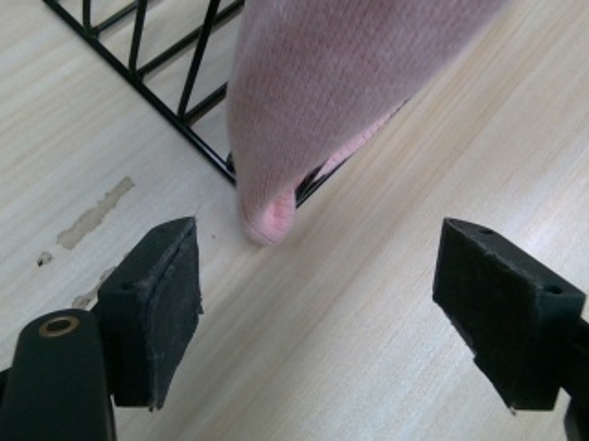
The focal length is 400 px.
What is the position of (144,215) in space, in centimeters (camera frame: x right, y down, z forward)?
(-6.4, -0.2, 16.9)

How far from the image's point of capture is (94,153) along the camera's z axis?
0.17 meters

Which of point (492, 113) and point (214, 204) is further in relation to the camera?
point (492, 113)

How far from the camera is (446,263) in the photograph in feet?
0.32

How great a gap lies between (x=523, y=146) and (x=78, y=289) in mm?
217

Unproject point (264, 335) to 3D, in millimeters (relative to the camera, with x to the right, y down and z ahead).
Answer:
(-12, 47, 163)

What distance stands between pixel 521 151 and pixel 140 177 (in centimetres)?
18.4

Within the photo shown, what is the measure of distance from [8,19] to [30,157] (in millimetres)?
76

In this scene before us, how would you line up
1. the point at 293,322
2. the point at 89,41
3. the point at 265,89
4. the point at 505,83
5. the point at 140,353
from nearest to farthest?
the point at 140,353
the point at 265,89
the point at 293,322
the point at 89,41
the point at 505,83

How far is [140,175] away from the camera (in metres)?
0.17

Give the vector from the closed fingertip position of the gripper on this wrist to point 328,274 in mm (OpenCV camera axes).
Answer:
(8, 16, 59)

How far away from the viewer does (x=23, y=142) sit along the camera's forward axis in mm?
172

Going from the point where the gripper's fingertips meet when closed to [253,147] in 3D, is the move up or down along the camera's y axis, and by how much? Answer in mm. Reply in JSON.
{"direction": "up", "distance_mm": 27}

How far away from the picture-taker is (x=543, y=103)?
0.695ft

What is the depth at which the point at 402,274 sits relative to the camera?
177 millimetres

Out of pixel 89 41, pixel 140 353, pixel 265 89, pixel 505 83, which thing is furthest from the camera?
pixel 505 83

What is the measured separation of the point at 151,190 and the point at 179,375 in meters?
0.08

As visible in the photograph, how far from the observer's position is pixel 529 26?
0.739 ft

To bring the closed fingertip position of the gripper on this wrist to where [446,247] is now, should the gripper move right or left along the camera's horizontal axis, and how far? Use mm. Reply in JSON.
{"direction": "right", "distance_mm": 31}

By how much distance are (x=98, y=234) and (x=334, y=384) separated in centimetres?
11.5

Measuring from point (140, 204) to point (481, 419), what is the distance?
0.551ft

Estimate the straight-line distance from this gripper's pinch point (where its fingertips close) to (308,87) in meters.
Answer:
0.04

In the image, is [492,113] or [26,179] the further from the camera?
[492,113]

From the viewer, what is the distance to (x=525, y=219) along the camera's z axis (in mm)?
192

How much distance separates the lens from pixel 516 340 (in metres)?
0.07

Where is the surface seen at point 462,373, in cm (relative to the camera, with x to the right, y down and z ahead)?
(7.0, 6.4, 16.8)

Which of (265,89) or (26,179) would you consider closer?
(265,89)
